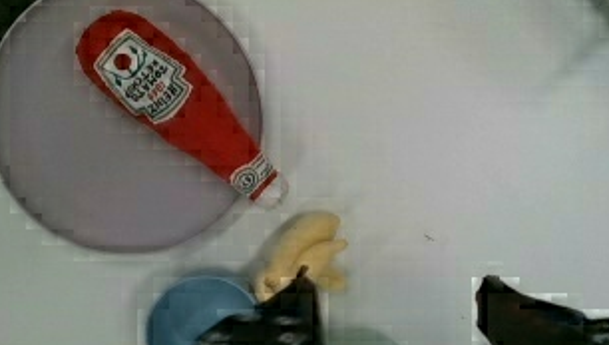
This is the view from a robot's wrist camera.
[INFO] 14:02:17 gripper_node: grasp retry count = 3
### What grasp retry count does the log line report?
3 retries

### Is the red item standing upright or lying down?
It is lying down on its side.

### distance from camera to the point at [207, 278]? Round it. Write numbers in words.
Fifty-five centimetres.

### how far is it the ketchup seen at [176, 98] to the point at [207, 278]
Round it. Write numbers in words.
Seventeen centimetres.

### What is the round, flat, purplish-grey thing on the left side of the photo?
A plate

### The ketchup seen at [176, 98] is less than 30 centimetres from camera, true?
Nope.

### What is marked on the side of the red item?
A white label with dark lettering

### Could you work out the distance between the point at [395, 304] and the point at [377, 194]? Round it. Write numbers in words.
Ten centimetres.

